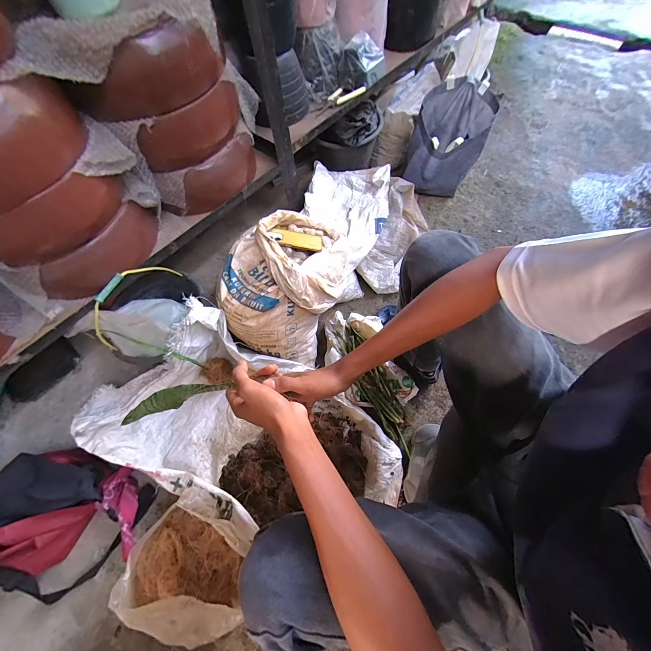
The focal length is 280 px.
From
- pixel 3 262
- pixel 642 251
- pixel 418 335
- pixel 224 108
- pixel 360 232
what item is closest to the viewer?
pixel 642 251

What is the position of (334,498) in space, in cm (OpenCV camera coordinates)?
(1.0, 18.6, 30.5)

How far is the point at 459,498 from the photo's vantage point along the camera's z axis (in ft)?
1.513

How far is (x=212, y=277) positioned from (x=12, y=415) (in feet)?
2.427

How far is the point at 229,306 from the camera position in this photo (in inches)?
30.34

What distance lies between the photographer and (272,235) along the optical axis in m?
0.802

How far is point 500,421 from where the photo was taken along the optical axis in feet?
1.533

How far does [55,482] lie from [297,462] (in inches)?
29.16

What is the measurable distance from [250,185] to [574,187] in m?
1.180

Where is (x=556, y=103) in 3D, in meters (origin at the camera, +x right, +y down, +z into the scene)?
(1.039, -0.997, 1.275)

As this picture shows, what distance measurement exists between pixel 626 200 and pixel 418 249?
1.136 metres

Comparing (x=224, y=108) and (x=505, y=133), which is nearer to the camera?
(x=224, y=108)

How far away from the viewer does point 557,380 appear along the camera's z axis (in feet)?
1.352

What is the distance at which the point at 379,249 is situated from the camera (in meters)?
0.977

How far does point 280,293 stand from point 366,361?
16.38 inches

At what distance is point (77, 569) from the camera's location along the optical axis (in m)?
0.704

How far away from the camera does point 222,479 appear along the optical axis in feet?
2.488

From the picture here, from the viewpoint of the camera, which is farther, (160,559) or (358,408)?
(358,408)

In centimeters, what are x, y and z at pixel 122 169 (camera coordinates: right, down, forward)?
(-40.5, -31.2, 56.7)

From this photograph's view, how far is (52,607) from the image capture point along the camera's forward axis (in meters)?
0.678

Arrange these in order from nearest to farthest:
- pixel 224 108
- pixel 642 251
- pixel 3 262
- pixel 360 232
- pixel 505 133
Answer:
pixel 642 251, pixel 3 262, pixel 224 108, pixel 360 232, pixel 505 133

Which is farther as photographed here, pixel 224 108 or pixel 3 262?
pixel 224 108

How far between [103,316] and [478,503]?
0.802 m
